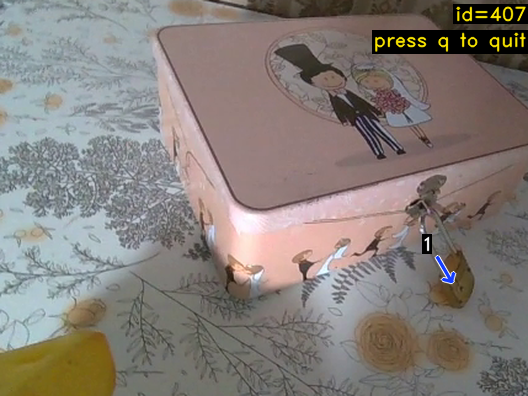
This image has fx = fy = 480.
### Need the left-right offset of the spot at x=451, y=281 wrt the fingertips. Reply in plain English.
Close to 7.2 cm right.

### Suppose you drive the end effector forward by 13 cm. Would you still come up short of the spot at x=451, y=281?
Yep

